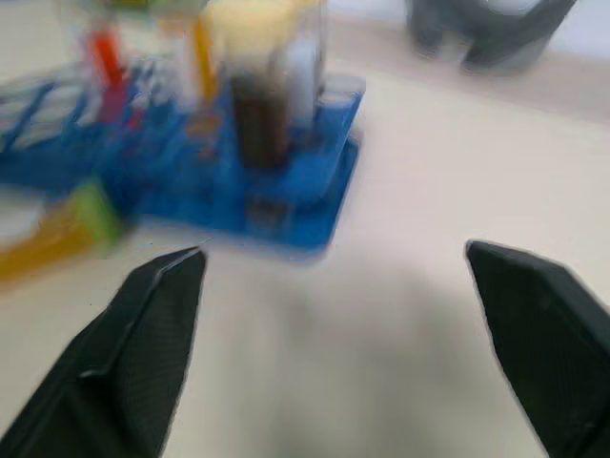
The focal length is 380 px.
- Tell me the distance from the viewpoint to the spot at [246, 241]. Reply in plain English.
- Around 214 mm.
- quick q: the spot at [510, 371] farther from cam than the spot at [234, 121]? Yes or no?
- No
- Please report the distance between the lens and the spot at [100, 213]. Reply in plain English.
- That's 203 mm.
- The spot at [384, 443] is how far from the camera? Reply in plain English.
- It's roughly 133 mm from the lens.
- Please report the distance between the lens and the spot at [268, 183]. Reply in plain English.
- 197 mm from the camera.
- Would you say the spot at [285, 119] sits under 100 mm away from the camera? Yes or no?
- No
